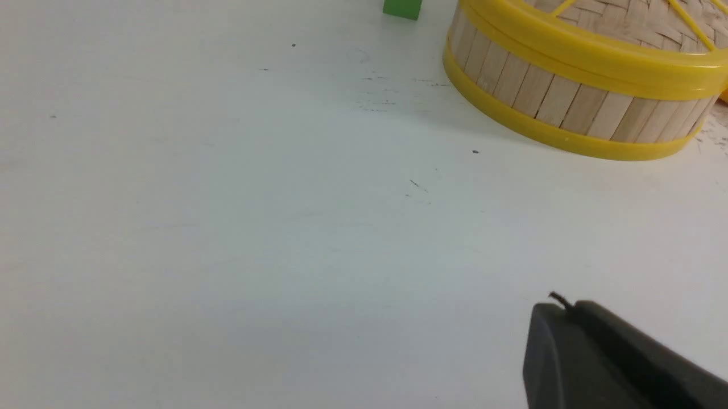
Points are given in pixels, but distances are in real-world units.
Q: The point at x=208, y=107 and the point at x=19, y=36: distance? Reply in plain English.
A: Straight-line distance, the point at x=208, y=107 to the point at x=19, y=36: 0.158 m.
Q: What is the depth value of the point at x=30, y=291? Answer in a sentence.
A: From the viewpoint of this photo, the point at x=30, y=291 is 0.227 m away.
Q: Please compare the point at x=19, y=36 and the point at x=244, y=205 and say which is nearer to the camera. Answer in a sentence.
A: Of the point at x=19, y=36 and the point at x=244, y=205, nearest the camera position is the point at x=244, y=205.
Q: What's the distance to the point at x=208, y=107 from the camera position? Answer in a sentence.
A: Seen from the camera, the point at x=208, y=107 lies at a depth of 0.344 m.
Q: Please tell me the depth of the point at x=329, y=86 as seen from the camera. Answer in a sentence.
A: The distance between the lens and the point at x=329, y=86 is 0.388 m.
